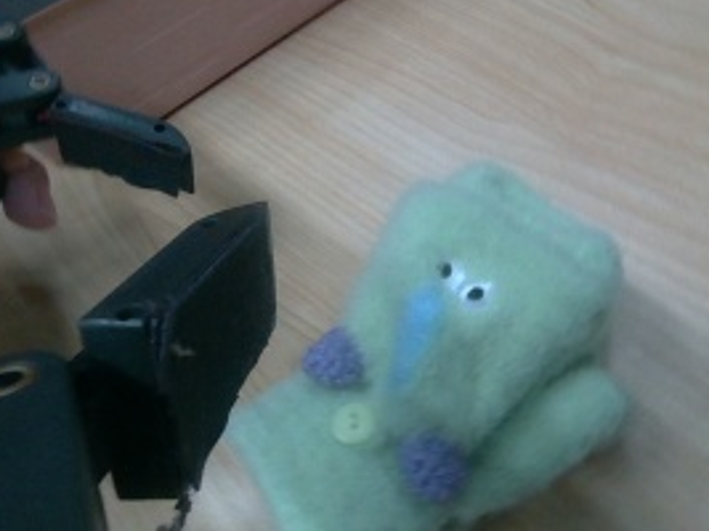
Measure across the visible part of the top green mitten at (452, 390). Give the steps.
Real size ≈ 7.1 cm
Edge pixels: (346, 309), (561, 474)
Size in pixels = sqrt((561 - 346)^2 + (474 - 309)^2) = 271 px
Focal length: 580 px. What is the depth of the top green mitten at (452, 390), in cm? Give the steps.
Depth = focal length * real size / size in pixels = 580 * 7.1 / 271 = 15.2 cm
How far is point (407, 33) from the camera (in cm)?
29.5
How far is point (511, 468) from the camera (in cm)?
14.1
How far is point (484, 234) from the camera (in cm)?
15.4
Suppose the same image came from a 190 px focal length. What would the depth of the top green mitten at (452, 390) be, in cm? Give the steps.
Depth = focal length * real size / size in pixels = 190 * 7.1 / 271 = 5.0 cm
